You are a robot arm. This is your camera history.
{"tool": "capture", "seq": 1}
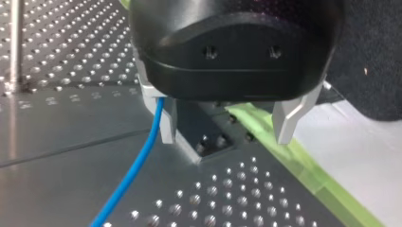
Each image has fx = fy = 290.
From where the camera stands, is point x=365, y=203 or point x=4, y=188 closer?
Point x=4, y=188
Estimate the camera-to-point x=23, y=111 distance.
227 mm
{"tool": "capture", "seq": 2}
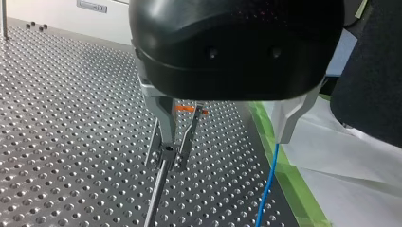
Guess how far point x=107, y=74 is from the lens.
610 mm
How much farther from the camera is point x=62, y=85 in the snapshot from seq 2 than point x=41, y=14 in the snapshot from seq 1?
175 mm
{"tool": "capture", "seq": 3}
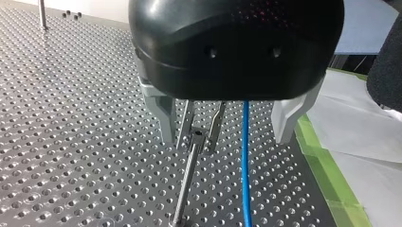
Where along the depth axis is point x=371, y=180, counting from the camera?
443 mm
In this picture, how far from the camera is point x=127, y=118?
443 mm
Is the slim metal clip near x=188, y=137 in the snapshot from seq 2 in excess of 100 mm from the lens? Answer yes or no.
Yes
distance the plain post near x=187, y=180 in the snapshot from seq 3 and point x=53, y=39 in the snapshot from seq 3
530 mm
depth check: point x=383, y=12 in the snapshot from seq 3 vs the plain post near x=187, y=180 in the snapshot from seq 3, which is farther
Point x=383, y=12 in the snapshot from seq 3
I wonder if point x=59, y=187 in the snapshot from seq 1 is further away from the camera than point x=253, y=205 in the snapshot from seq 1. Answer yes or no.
No
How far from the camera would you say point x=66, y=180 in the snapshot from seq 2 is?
331 mm
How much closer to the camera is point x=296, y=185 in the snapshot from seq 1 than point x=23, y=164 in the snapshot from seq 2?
44 mm
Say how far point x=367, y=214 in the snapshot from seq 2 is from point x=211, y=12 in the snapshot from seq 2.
467 mm
